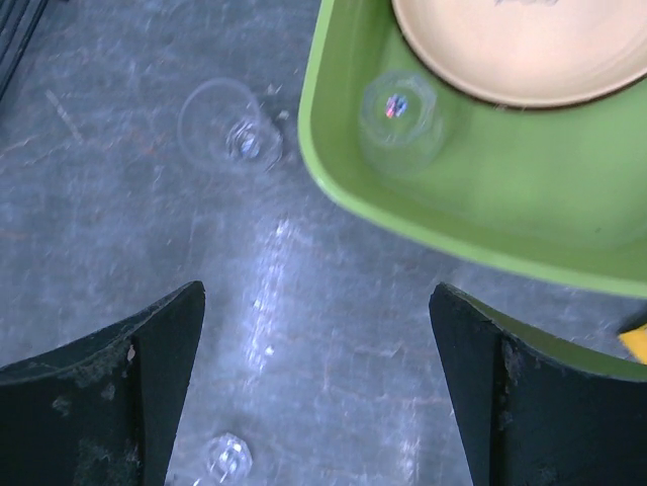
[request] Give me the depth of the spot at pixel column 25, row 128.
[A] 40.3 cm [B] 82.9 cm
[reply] A
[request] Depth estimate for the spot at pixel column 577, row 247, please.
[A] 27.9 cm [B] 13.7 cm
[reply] A
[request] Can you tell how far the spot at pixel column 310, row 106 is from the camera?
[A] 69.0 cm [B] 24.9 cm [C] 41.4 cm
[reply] B
